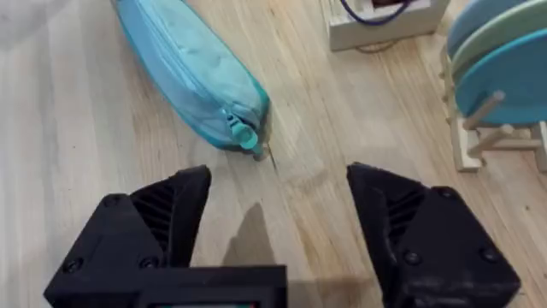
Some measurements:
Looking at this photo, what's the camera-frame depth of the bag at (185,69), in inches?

10.1 inches

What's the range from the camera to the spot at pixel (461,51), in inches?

9.3 inches

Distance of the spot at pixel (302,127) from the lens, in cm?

31.8 centimeters

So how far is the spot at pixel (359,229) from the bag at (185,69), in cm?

20.5 centimeters

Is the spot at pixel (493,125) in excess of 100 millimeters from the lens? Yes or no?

yes

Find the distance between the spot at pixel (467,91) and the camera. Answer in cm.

24.5 centimeters

